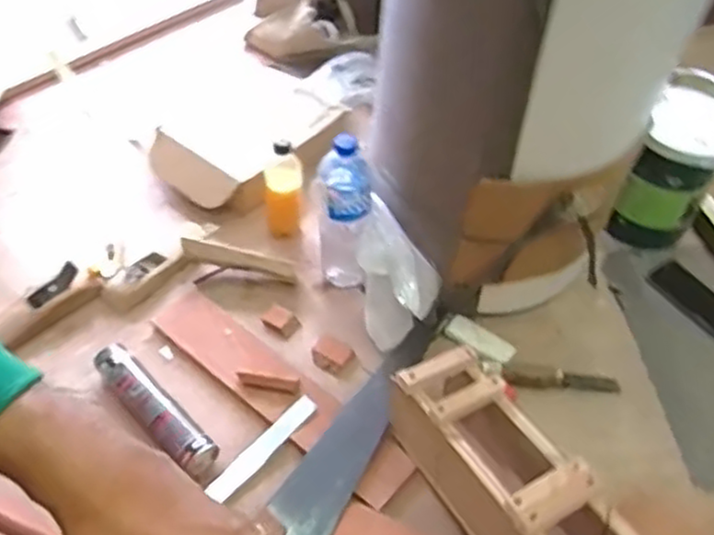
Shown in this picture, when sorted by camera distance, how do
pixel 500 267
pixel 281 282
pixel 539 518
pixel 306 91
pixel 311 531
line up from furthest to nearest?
1. pixel 306 91
2. pixel 281 282
3. pixel 500 267
4. pixel 311 531
5. pixel 539 518

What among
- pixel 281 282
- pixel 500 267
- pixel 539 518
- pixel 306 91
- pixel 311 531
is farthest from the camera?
pixel 306 91

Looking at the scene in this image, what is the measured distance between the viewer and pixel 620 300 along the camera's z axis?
112.5 cm

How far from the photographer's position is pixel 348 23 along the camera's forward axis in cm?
152.0

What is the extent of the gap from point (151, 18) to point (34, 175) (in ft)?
1.589

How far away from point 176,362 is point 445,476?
0.401m

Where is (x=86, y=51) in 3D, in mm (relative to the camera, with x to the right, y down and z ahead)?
(-540, -432, 1467)

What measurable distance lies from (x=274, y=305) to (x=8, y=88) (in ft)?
2.323

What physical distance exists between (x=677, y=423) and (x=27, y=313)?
950mm

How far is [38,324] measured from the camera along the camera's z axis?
1048mm

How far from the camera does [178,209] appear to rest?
1193 millimetres

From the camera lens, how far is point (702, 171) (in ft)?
3.421

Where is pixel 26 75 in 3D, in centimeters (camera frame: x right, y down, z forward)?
(-62.6, -36.4, 139.5)

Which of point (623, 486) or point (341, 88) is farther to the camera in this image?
point (341, 88)

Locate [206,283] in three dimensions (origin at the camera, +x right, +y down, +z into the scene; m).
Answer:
(-0.228, 0.024, 1.104)

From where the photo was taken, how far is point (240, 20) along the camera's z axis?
5.171 feet

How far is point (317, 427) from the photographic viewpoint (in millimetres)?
940

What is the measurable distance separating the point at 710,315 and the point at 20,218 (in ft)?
3.670

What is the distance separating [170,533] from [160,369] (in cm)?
69.6

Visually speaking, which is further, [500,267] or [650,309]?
[650,309]

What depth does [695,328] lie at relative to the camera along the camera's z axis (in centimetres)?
111.0

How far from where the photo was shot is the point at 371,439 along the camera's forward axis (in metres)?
0.939
